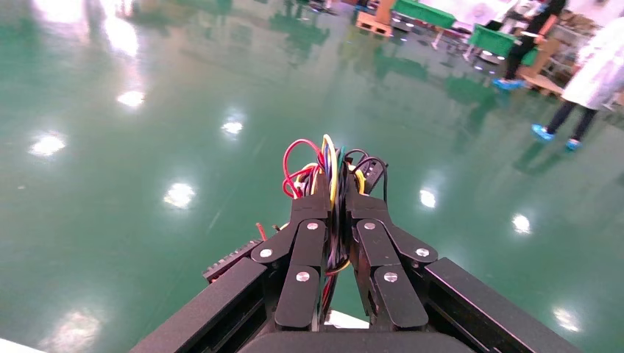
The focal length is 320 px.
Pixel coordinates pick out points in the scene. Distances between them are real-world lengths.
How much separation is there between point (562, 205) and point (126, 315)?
10.167ft

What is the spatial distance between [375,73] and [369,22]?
2.149 metres

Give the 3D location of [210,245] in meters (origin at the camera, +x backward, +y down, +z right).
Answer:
(-1.432, 0.291, -0.462)

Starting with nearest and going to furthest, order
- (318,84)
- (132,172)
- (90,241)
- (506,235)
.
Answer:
(90,241)
(132,172)
(506,235)
(318,84)

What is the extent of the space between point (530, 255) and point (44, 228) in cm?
256.3

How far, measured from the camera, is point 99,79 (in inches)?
84.11

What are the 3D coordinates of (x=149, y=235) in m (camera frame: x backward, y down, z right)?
(-1.387, 0.242, -0.718)

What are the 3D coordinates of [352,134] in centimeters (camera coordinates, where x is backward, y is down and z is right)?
(-254.6, -36.4, 30.5)

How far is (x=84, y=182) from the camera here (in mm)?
1503

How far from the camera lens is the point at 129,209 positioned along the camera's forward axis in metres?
1.459

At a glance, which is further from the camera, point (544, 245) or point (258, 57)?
point (258, 57)

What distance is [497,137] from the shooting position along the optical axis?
3322 millimetres

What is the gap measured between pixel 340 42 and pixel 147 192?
363.3cm

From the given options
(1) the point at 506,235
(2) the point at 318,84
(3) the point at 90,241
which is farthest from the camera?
(2) the point at 318,84

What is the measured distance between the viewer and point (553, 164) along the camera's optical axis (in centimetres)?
324.8

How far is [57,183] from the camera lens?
57.28 inches

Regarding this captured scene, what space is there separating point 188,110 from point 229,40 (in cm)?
151.2

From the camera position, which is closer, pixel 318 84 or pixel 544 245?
pixel 544 245

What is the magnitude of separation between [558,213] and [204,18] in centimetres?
389.2

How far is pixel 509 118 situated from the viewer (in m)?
3.982

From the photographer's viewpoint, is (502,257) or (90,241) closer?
(90,241)

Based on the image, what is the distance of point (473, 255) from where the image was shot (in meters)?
1.855

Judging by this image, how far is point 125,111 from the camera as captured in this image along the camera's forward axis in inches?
77.10
